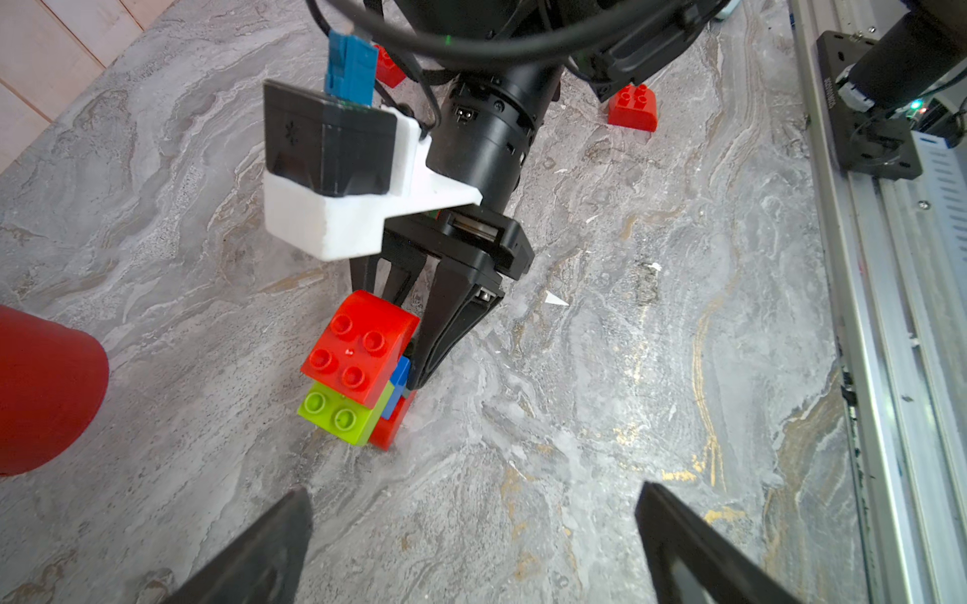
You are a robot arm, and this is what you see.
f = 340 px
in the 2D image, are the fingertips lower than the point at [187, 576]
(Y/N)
N
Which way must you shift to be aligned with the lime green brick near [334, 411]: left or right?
Left
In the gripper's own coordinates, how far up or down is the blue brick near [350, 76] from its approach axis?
Up 10.1 cm
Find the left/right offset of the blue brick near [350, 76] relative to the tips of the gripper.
Left 4.0 cm
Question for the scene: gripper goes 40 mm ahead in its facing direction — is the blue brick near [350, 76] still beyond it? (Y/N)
Y
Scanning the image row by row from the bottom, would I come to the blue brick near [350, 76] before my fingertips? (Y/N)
N
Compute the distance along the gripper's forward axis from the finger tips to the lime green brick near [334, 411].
5.2 cm
